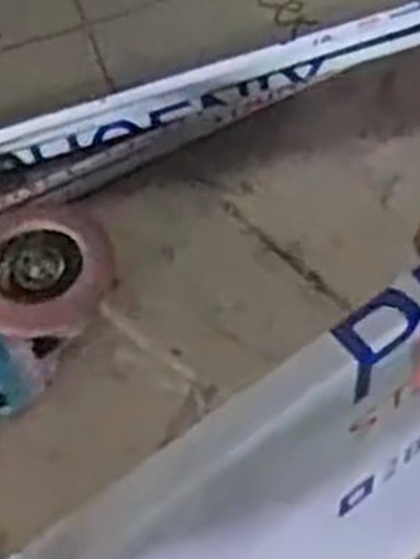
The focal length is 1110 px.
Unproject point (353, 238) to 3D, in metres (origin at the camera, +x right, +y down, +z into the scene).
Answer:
(0.102, -0.029, 0.795)

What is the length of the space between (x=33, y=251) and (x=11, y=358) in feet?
0.22

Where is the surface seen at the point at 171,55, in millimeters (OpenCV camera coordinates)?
(-29, -164, 805)

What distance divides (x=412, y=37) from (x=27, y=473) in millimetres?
411

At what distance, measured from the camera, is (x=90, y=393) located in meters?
0.75

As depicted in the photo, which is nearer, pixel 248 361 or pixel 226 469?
pixel 226 469

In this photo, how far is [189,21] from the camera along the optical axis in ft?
2.69

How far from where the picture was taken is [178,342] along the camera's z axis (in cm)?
76.8

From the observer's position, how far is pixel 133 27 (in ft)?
2.70

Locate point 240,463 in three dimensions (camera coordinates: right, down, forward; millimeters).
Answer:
(11, 67, 422)

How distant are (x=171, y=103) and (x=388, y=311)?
41.9 cm

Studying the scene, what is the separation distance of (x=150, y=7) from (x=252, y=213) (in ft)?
0.58

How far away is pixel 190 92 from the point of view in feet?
2.65

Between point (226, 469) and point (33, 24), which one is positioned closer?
point (226, 469)

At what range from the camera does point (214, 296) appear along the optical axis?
30.75 inches

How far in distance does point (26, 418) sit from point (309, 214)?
0.24 meters

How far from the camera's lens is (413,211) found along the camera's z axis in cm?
81.2

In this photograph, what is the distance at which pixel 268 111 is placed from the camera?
0.86 m

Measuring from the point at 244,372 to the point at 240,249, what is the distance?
8.7cm

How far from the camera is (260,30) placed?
0.80 meters
